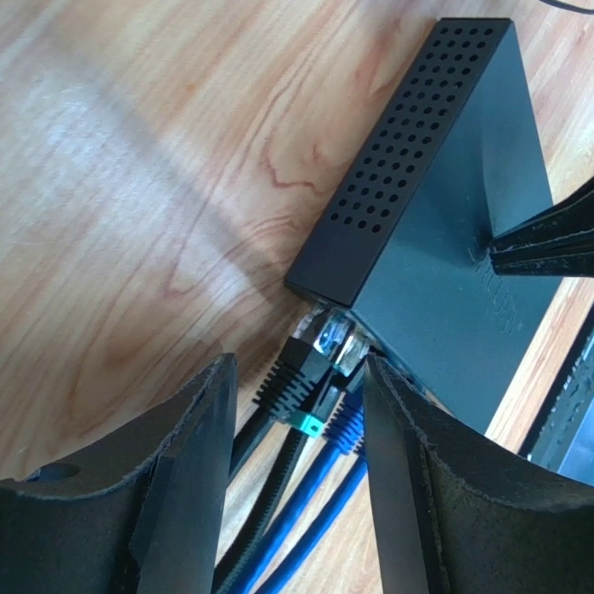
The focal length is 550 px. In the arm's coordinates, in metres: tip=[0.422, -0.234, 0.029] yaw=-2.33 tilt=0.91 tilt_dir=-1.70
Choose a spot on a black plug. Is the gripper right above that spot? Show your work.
Black plug: pixel (292, 384)
Spot straight below the gripper: (293, 371)
Error right in the picture ≈ -0.001 m
Error up in the picture ≈ -0.004 m
Picture right, in the arm's axes = (cos(yaw), sin(yaw)) = (cos(-2.33), sin(-2.33)) = (-0.688, -0.725)
Picture up, in the arm's axes = (-sin(yaw), cos(yaw)) = (0.725, -0.688)
Move = error right × picture right + error up × picture up = -0.001 × (-0.688, -0.725) + (-0.004) × (0.725, -0.688) = (-0.002, 0.003) m
New position = tip + move = (0.422, -0.234) + (-0.002, 0.003) = (0.420, -0.231) m
Length of the move = √((-0.002)² + 0.003²) = 0.004 m
Lined up (within 0.02 m)? 0.004 < 0.02, so yes
